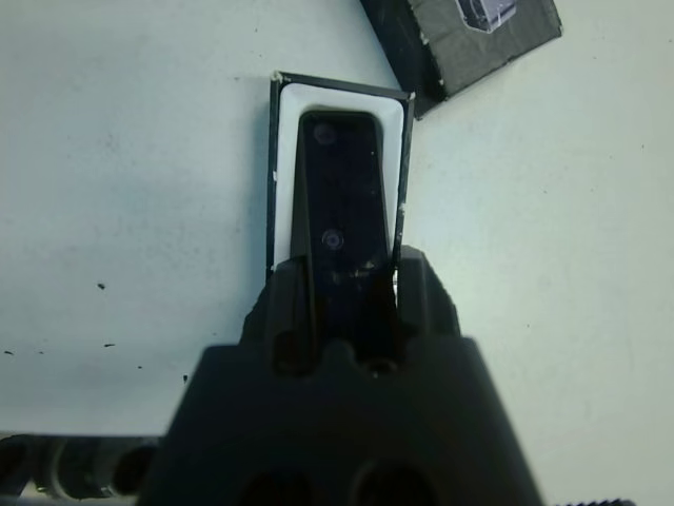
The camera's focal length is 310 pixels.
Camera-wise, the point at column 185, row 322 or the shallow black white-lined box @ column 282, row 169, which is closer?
the shallow black white-lined box @ column 282, row 169
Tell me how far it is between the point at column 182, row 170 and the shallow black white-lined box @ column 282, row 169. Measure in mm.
approx. 43 mm
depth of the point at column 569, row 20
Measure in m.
approx. 0.137 m
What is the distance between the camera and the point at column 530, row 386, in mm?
approx. 170 mm
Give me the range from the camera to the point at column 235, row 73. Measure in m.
approx. 0.115 m
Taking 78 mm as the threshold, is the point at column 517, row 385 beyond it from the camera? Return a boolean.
true
